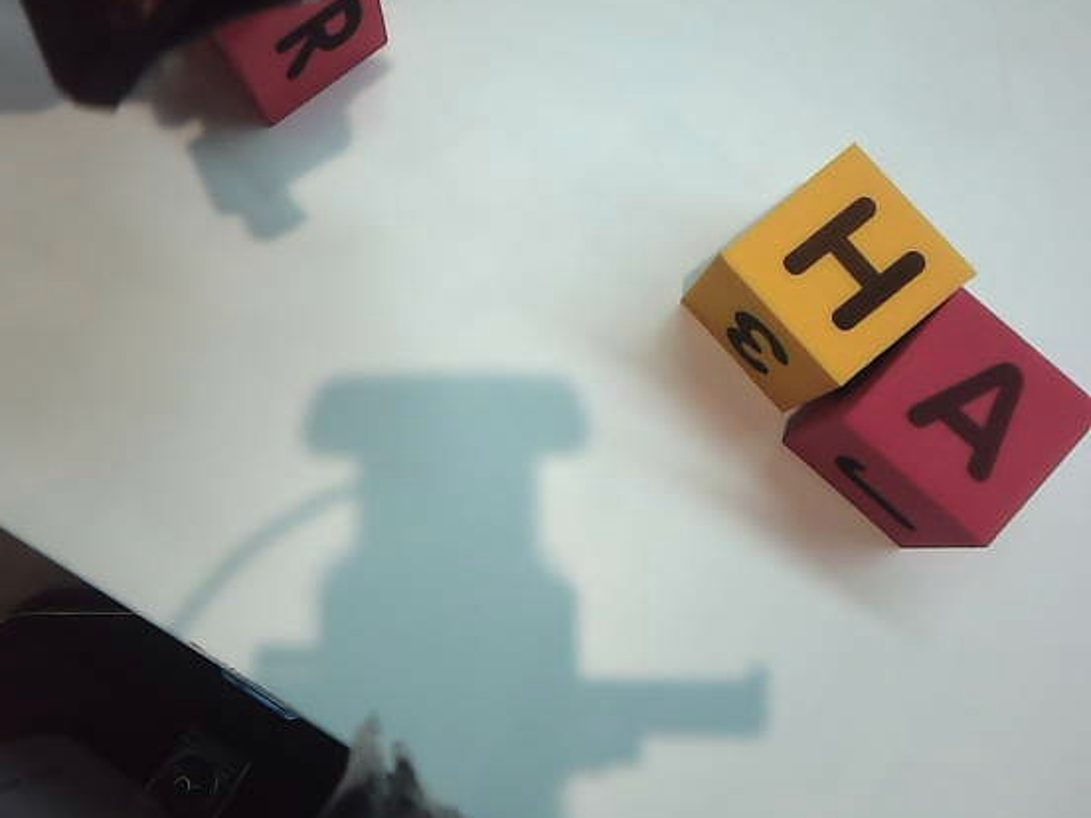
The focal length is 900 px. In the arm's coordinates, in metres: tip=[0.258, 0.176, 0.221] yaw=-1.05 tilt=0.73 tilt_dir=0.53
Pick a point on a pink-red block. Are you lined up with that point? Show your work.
Pink-red block: pixel (943, 421)
Spot straight below the gripper: (452, 655)
Gap right in the image ≈ 0.132 m
Gap up in the image ≈ 0.067 m
Image right, in the arm's axes = (cos(yaw), sin(yaw)) = (cos(-1.05), sin(-1.05)) = (0.498, -0.867)
Image up, in the arm's axes = (-sin(yaw), cos(yaw)) = (0.867, 0.498)
Move = gap right · image right + gap up · image up = 0.132 · (0.498, -0.867) + 0.067 · (0.867, 0.498) = (0.124, -0.081) m
New position = tip + move = (0.258, 0.176) + (0.124, -0.081) = (0.382, 0.095) m
Length of the move = √(0.124² + (-0.081)²) = 0.148 m
Lined up (within 0.02 m)? 0.148 ≥ 0.02, so no
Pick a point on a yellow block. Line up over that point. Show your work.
Yellow block: pixel (835, 275)
Spot straight below the gripper: (452, 655)
Gap right in the image ≈ 0.104 m
Gap up in the image ≈ 0.107 m
Image right, in the arm's axes = (cos(yaw), sin(yaw)) = (cos(-1.05), sin(-1.05)) = (0.498, -0.867)
Image up, in the arm's axes = (-sin(yaw), cos(yaw)) = (0.867, 0.498)
Move = gap right · image right + gap up · image up = 0.104 · (0.498, -0.867) + 0.107 · (0.867, 0.498) = (0.145, -0.037) m
New position = tip + move = (0.258, 0.176) + (0.145, -0.037) = (0.403, 0.139) m
Length of the move = √(0.145² + (-0.037)²) = 0.150 m
Lined up before the move (within 0.02 m)? 0.150 ≥ 0.02, so no
